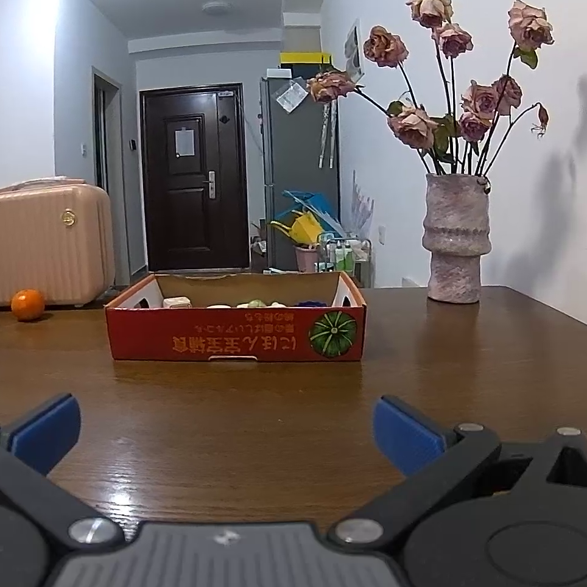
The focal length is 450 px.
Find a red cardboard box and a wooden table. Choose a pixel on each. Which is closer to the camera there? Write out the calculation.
Red cardboard box: pixel (237, 333), depth ≈ 54.3 cm
Wooden table: pixel (240, 419), depth ≈ 41.8 cm
Compare the depths: 41.8 < 54.3
Answer: wooden table
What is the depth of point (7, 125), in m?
2.78
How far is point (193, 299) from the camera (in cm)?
76.4
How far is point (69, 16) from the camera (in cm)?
283.1
